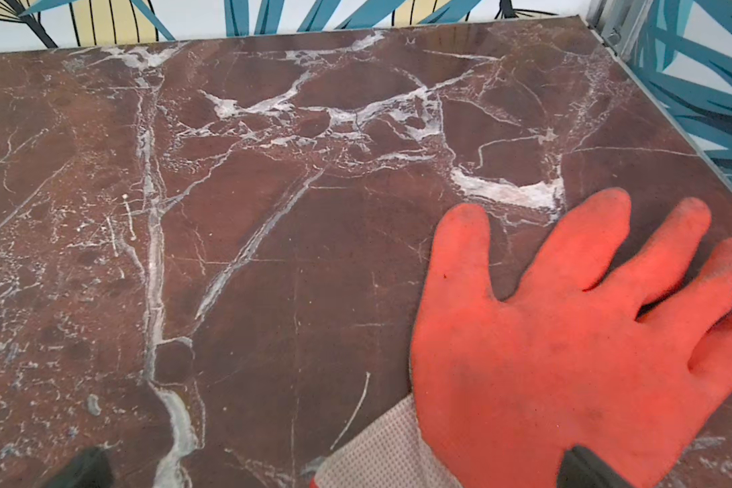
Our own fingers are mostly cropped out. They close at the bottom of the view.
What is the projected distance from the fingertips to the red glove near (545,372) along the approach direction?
79 millimetres in the pointing direction.
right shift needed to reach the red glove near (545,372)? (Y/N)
Y
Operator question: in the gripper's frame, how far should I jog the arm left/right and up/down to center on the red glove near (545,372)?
You'd move 88 millimetres right and 53 millimetres down.
